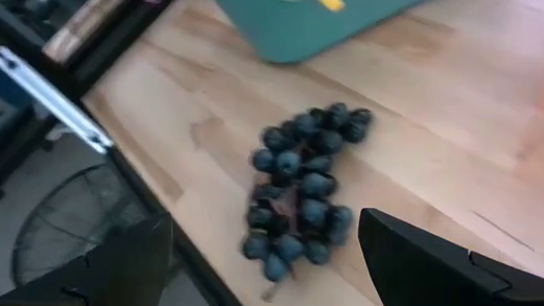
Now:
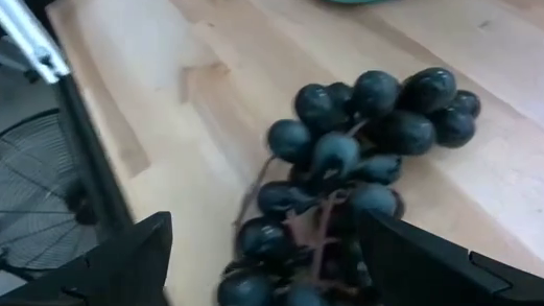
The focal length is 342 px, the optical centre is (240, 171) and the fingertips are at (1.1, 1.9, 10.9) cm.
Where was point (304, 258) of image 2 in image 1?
[285, 222]
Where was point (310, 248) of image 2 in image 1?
[287, 216]
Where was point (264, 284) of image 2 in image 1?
[265, 238]
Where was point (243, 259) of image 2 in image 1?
[251, 230]
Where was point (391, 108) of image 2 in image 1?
[314, 131]
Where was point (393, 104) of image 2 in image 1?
[316, 129]
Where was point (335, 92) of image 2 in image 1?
[284, 127]
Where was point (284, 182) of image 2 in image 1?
[267, 183]
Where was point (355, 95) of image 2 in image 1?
[294, 128]
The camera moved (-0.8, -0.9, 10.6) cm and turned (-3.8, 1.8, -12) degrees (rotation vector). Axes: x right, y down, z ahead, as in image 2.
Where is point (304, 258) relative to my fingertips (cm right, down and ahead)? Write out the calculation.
In image 1: (285, 222)
Lens distortion: small
With the camera's turn undone = (285, 222) rotated by (3.8, -1.8, 12) degrees = (265, 206)
Disparity in y = 206 - 258 = -52 px
Pixels from centre = 206 - 171 = 35 px
Depth = (focal length * move down - pixels from centre * move ahead) / disparity = (342 * (-0.9) - 35 * 10.6) / (-52) = (-307.8 - 371) / (-52) = -678.8 / (-52) = 13.1 cm
Right of the camera = (x - centre x) * depth / focal length = (304 - 240) * 13.1 / 342 = 2.5 cm
Down from the camera = (y - centre y) * depth / focal length = (258 - 171) * 13.1 / 342 = 3.3 cm
From the fingertips = (right, down, depth) - fingertips = (2.5, 3.3, 13.1) - (1.1, 1.9, 10.9) = (1.4, 1.4, 2.2) cm
Would the fingertips close on that exact spot? no
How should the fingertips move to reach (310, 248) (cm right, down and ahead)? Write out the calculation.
In image 1: (287, 216)
Lens distortion: small
With the camera's turn undone = (287, 216) rotated by (3.8, -1.8, 12) degrees = (268, 201)
Disparity in y = 201 - 248 = -47 px
Pixels from centre = 201 - 171 = 30 px
Depth = (focal length * move down - pixels from centre * move ahead) / disparity = (342 * (-0.9) - 30 * 10.6) / (-47) = (-307.8 - 318) / (-47) = -625.8 / (-47) = 13.3 cm
Right of the camera = (x - centre x) * depth / focal length = (310 - 240) * 13.3 / 342 = 2.7 cm
Down from the camera = (y - centre y) * depth / focal length = (248 - 171) * 13.3 / 342 = 3.0 cm
From the fingertips = (right, down, depth) - fingertips = (2.7, 3.0, 13.3) - (1.1, 1.9, 10.9) = (1.6, 1.1, 2.4) cm
Would the fingertips close on that exact spot? no
